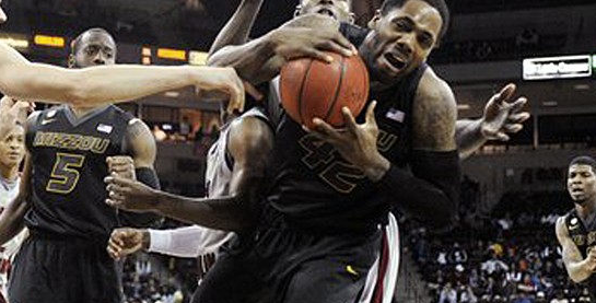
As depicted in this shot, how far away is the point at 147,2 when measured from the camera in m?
30.9

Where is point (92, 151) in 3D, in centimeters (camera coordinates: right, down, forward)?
(-118, 0, 581)

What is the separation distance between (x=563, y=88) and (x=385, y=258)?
25.1m

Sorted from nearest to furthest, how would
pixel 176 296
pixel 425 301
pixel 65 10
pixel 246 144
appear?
pixel 246 144 < pixel 176 296 < pixel 425 301 < pixel 65 10

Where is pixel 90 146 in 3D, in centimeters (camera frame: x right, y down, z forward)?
(-120, -3, 581)

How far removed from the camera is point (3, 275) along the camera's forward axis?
7.38 m

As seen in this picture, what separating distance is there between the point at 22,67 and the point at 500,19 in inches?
1094

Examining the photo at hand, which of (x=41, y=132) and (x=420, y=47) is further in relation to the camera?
(x=41, y=132)

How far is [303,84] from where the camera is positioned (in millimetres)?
3857

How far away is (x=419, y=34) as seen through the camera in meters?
4.12

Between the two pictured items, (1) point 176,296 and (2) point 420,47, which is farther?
(1) point 176,296

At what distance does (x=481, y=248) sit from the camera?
25.0m

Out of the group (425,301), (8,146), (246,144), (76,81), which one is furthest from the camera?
(425,301)

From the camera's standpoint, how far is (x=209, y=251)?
5251 mm

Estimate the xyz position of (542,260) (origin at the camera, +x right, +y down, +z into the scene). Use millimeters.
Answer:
(5412, 2416, 22927)

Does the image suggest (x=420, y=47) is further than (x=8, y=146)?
No

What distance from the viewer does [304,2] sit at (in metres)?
5.63

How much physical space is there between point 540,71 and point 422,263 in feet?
19.2

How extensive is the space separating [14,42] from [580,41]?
1523 centimetres

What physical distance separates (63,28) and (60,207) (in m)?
21.4

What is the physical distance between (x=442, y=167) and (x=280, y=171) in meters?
0.70

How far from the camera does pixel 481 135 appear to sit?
16.2 feet

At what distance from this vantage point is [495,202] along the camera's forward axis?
3077cm
